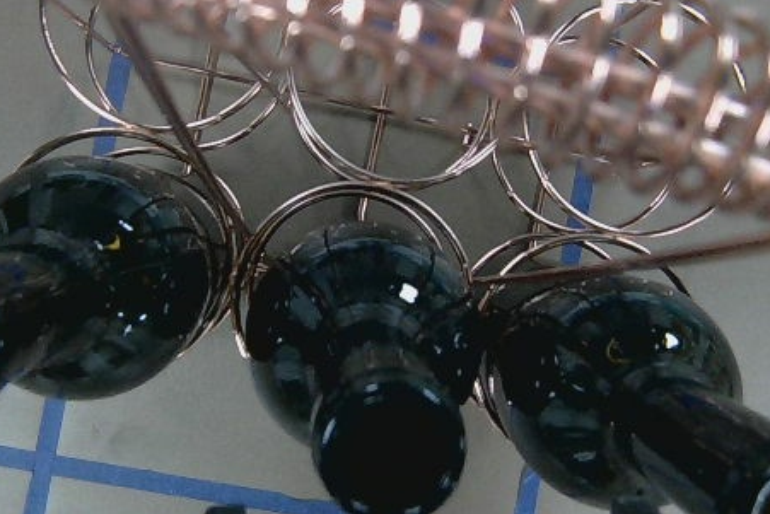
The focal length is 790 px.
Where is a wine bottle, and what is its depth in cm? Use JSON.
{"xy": [361, 320], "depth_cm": 20.5}
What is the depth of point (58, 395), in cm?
22.4
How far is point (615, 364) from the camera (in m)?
0.223
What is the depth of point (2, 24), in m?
0.381
